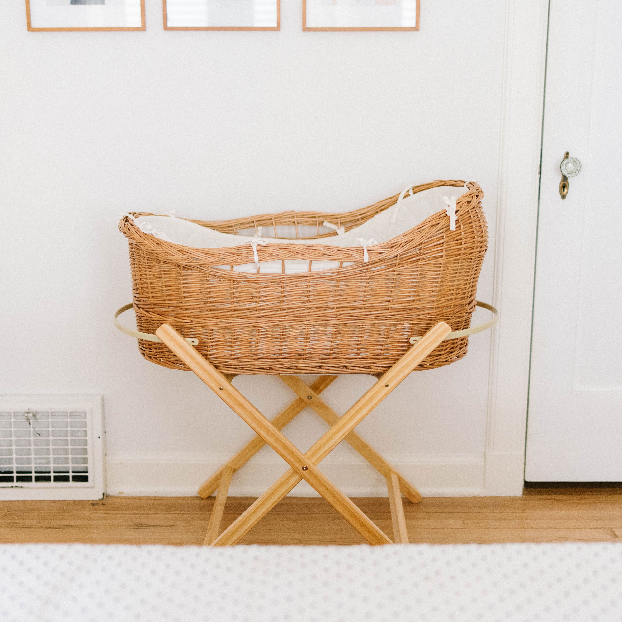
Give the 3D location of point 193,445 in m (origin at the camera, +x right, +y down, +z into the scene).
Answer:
(-0.36, 0.41, 1.69)

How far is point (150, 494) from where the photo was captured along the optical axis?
1.69m

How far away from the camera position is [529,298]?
63.2 inches

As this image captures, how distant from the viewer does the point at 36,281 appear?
5.32 feet

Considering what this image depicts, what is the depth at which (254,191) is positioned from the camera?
157 centimetres

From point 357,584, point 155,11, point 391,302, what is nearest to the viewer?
point 357,584

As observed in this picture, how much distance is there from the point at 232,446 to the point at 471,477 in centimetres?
74

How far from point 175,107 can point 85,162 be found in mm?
299

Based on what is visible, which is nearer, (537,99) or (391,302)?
(391,302)

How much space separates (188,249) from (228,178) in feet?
1.73

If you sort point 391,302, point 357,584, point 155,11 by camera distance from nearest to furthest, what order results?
point 357,584 < point 391,302 < point 155,11

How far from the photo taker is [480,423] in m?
1.67

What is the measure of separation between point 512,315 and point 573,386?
297 mm

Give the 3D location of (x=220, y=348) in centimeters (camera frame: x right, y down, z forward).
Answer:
(-19, 8, 117)

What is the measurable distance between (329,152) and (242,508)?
1056 mm

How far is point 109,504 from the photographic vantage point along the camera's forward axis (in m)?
1.64

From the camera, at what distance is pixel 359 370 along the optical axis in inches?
46.3

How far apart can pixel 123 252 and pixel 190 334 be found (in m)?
0.57

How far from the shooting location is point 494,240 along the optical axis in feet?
5.18

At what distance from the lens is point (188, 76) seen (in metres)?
1.51

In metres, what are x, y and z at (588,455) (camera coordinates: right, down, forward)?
(0.85, 0.44, 1.68)

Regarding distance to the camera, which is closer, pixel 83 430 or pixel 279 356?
pixel 279 356

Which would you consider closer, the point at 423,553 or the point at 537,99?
the point at 423,553
